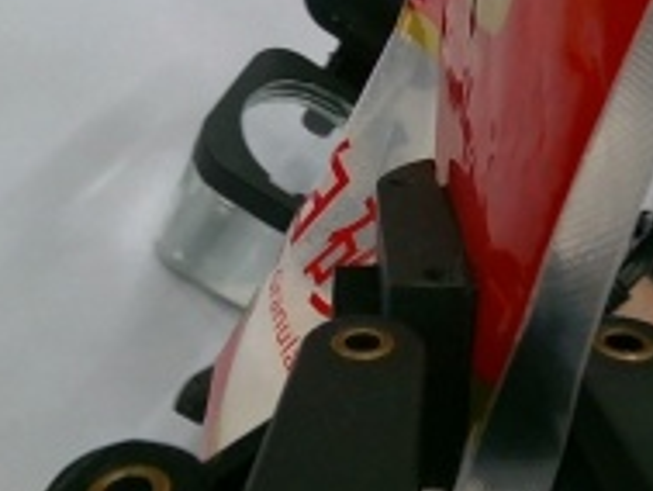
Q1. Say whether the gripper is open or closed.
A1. Closed on a bag

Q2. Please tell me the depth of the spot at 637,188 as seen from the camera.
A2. 6.3 centimeters

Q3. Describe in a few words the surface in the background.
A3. A plain, pale grey-white surface

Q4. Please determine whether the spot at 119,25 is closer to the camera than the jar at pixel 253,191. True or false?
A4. false

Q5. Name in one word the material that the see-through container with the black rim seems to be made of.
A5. Glass

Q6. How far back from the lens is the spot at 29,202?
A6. 31.9 centimeters

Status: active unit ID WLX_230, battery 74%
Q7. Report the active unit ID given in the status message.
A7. The active unit ID is WLX_230.

